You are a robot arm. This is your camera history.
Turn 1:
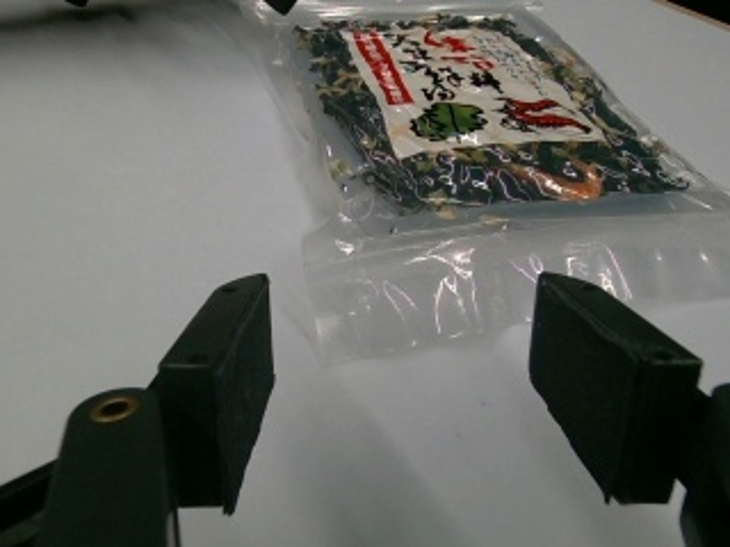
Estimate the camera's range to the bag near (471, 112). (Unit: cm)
Approx. 22.2 cm
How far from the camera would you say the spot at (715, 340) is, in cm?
Approx. 17.0 cm
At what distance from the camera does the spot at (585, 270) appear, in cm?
Approx. 18.8 cm
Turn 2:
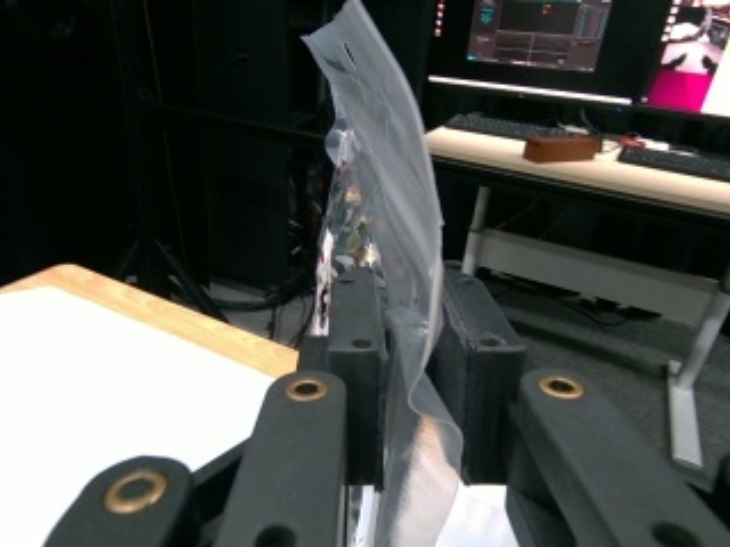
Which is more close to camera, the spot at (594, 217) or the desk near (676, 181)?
The desk near (676, 181)
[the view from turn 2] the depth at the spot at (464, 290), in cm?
Approx. 9.6 cm
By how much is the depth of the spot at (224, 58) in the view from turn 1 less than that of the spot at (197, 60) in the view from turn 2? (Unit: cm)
127.0 cm
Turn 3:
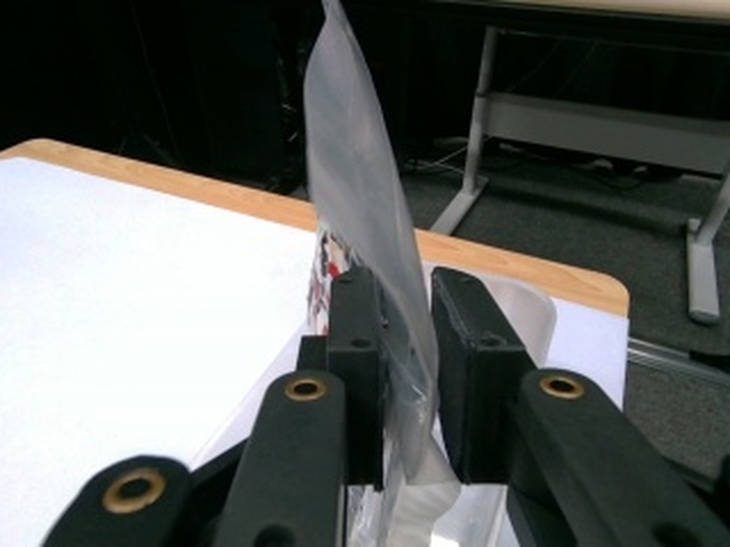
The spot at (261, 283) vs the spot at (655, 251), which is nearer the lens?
The spot at (261, 283)
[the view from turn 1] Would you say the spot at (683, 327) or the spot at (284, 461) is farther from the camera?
The spot at (683, 327)
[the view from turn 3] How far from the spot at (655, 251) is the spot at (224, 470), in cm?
Approx. 177.8 cm
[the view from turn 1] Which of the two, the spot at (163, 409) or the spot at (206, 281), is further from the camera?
The spot at (206, 281)
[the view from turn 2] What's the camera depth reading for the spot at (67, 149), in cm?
Approx. 139.8 cm
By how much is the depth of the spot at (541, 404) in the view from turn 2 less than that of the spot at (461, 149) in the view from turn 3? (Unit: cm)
195.7 cm
